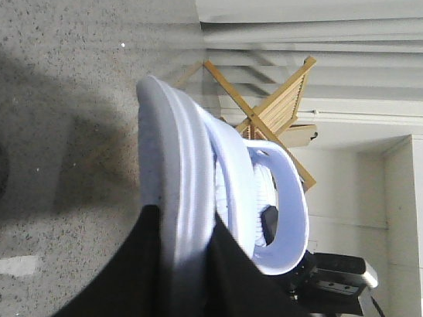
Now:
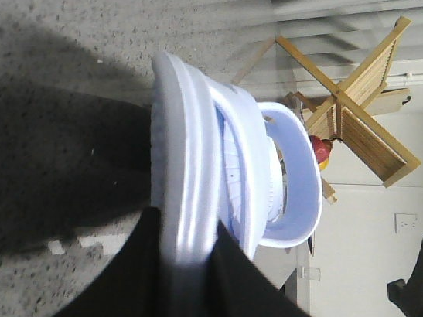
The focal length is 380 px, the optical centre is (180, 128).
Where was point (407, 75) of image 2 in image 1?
[315, 112]
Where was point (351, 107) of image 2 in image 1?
[265, 131]
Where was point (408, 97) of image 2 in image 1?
[315, 133]
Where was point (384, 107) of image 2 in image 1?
[295, 140]
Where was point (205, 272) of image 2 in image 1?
on the gripper
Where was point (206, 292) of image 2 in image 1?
on the gripper
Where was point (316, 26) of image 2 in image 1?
[240, 58]
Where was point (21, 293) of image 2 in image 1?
out of view
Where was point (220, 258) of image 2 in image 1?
on the gripper
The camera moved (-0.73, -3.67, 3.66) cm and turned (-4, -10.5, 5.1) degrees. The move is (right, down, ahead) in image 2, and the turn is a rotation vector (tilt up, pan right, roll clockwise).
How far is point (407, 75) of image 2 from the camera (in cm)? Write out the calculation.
In image 1: (315, 112)
Lens distortion: small
Without the rotation = (315, 112) rotated by (4, 10.5, -5.1) degrees = (398, 66)
Parallax in x = 398 − 407 = -9 px, too small to triangulate
Estimated depth ≈ 130.0 cm
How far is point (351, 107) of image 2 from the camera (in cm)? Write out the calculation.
In image 1: (265, 131)
Lens distortion: small
Without the rotation = (265, 131) rotated by (4, 10.5, -5.1) degrees = (341, 92)
Parallax in y = 92 − 107 = -15 px
Pixels from centre = 92 − 128 = -36 px
Depth = (focal length × move down − pixels from centre × move ahead) / parallax = (380 × (-3.67) − (-36) × 3.66) / (-15) = (-1394.6 − (-131.76)) / (-15) = -1262.84 / (-15) = 84.2 cm
